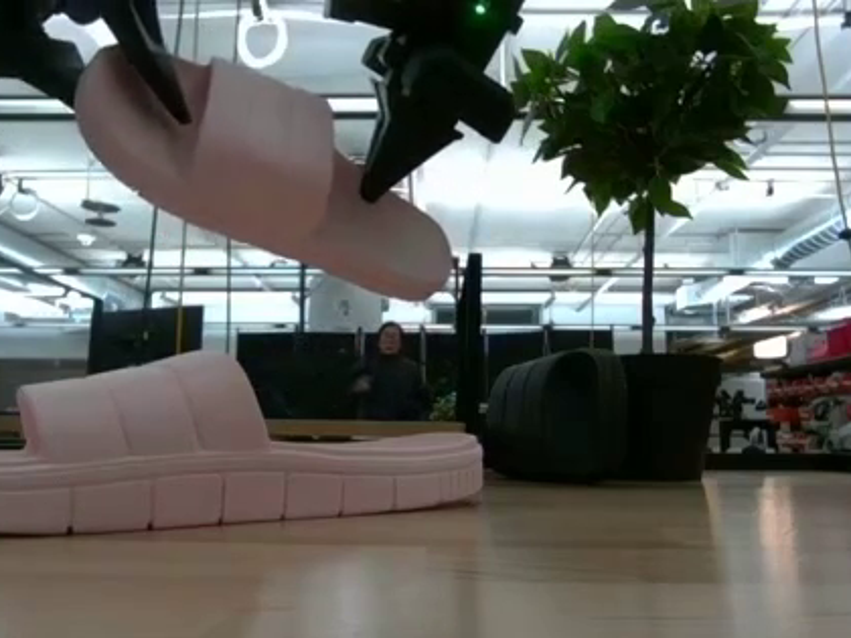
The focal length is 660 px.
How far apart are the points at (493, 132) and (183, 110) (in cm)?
16.6
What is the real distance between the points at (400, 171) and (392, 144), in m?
0.019
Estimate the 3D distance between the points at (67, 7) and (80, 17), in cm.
0.8
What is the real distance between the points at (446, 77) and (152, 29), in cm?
15.2
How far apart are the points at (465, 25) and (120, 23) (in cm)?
19.5
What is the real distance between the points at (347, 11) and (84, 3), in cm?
15.3
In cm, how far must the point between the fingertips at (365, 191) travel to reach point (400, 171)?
3.0
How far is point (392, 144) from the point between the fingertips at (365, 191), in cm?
4.0
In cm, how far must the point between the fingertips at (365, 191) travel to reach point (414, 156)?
4.4
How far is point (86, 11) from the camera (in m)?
0.391
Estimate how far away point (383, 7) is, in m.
0.374
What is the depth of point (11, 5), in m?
0.318
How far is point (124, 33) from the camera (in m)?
0.317
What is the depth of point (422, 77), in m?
0.350
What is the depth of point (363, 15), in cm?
39.0
